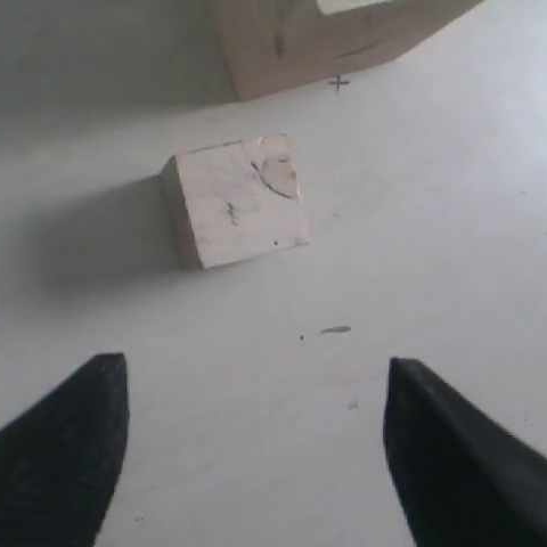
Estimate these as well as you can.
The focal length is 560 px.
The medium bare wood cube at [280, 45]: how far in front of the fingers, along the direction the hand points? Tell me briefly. Approximately 8.8 centimeters.
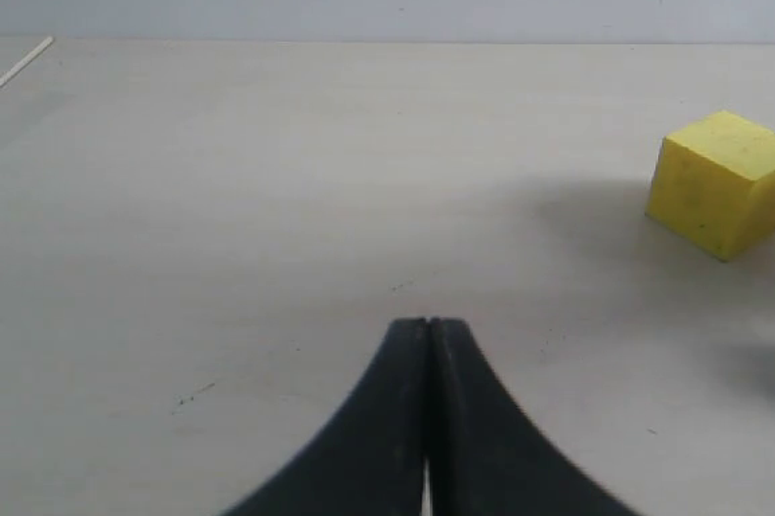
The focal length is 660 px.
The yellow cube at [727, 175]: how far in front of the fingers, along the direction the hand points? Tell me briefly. Approximately 25.3 centimeters.
